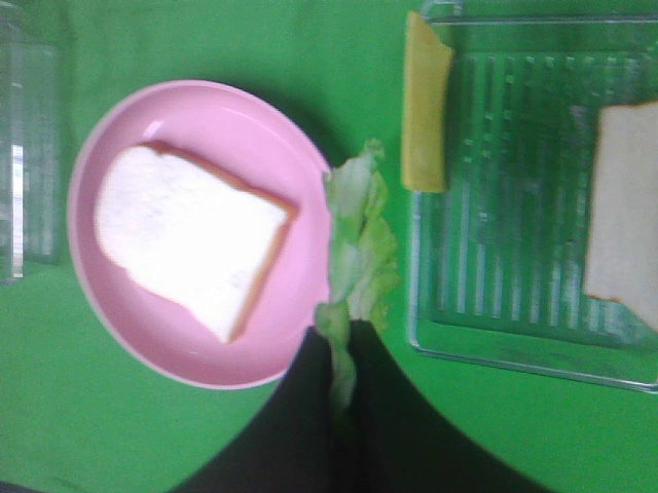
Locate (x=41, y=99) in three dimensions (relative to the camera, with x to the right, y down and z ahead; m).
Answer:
(-0.226, -0.101, 0.408)

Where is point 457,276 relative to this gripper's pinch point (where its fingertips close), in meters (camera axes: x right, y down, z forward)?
(0.084, 0.001, 0.217)

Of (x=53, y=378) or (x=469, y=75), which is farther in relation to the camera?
(x=53, y=378)

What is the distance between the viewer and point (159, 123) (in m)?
0.37

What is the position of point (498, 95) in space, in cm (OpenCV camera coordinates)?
(10.6, -8.3, 32.3)

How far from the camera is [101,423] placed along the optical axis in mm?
424

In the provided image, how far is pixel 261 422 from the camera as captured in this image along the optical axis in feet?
0.26

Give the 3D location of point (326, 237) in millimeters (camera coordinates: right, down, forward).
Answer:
(-2, 7, 350)

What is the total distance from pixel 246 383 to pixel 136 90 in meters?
0.23

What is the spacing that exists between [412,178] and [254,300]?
6.26 inches

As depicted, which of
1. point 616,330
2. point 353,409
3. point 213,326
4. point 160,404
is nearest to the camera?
point 353,409

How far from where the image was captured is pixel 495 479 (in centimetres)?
6.1

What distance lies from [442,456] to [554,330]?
28.8 cm

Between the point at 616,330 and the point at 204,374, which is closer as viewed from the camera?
the point at 616,330

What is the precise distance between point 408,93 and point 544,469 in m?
0.25

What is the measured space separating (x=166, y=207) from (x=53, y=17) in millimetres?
181

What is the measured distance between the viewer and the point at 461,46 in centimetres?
32.5

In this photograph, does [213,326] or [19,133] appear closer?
[213,326]

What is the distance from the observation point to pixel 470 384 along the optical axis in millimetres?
340

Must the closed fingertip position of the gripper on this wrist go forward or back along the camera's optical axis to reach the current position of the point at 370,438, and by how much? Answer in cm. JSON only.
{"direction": "back", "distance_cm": 4.6}

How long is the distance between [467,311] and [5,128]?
1.257 ft

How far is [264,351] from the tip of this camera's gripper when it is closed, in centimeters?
25.5

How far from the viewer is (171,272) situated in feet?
1.19

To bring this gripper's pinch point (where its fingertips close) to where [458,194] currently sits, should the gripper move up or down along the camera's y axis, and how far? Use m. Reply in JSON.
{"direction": "up", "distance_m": 0.053}

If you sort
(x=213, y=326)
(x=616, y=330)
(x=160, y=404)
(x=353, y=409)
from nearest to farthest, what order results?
(x=353, y=409) < (x=616, y=330) < (x=213, y=326) < (x=160, y=404)

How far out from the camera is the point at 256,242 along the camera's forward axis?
0.35 metres

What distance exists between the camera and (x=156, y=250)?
0.36 m
